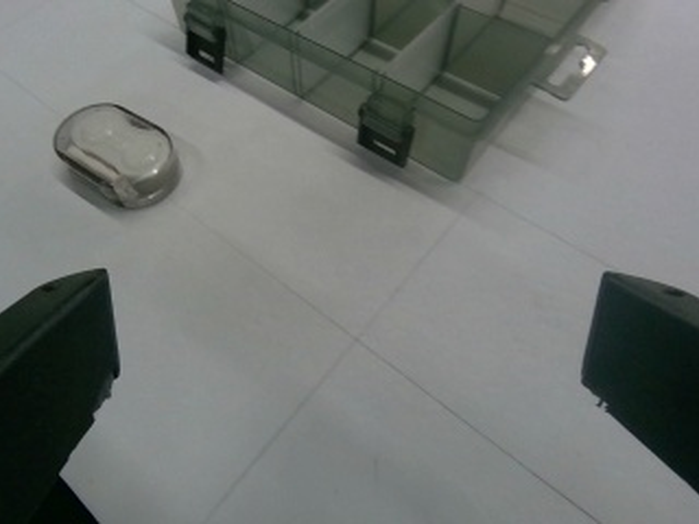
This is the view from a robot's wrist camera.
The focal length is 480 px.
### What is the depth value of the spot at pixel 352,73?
211 millimetres

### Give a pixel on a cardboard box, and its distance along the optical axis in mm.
no cardboard box in view

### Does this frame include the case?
yes

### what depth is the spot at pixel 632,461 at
174 millimetres

